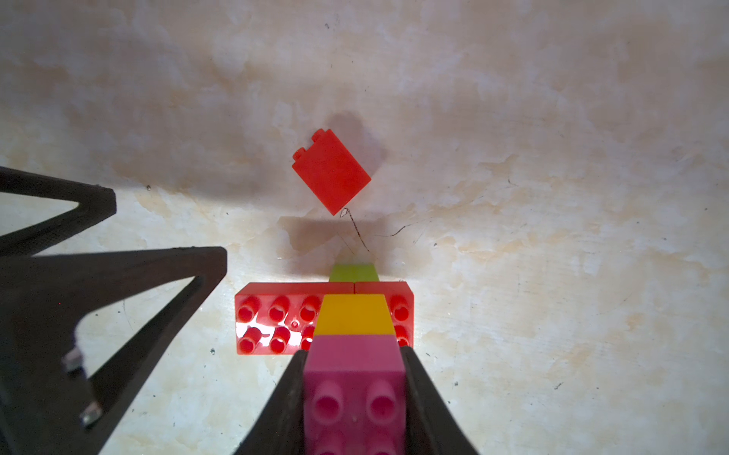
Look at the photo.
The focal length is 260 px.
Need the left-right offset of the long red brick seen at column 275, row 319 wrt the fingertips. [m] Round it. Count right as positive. -0.04
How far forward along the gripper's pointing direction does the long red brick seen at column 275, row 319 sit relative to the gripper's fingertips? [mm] 35
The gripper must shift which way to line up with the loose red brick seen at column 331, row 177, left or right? left
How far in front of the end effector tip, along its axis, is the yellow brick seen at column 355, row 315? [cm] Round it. 2
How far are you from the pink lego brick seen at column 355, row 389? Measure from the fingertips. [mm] 18
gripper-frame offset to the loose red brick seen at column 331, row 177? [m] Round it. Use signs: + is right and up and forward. -0.02, 0.04, 0.09
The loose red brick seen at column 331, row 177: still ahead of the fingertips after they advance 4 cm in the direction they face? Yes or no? Yes.
